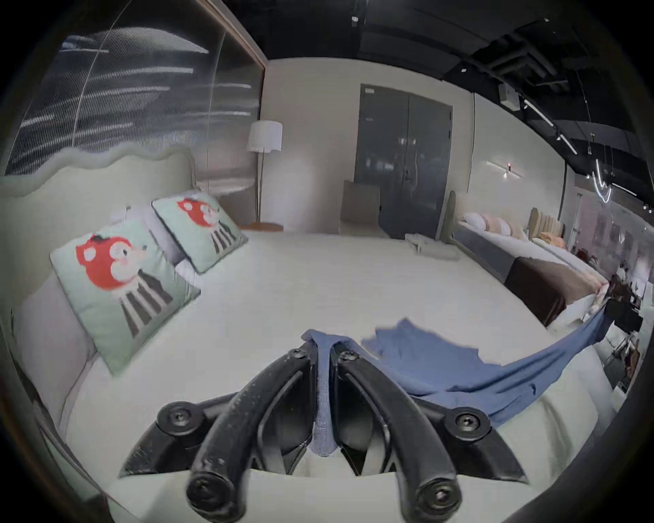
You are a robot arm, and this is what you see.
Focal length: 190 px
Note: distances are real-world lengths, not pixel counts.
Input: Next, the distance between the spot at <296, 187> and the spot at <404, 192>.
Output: Approx. 1.55 meters
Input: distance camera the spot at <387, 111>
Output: Approx. 2.07 meters
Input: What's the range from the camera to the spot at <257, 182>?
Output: Approx. 2.45 meters
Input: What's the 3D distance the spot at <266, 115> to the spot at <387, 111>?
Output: Approx. 1.67 meters
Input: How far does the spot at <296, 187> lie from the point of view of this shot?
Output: Approx. 2.55 meters
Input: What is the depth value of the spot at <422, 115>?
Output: Approx. 2.04 meters
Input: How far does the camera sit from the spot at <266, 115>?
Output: Approx. 2.12 meters
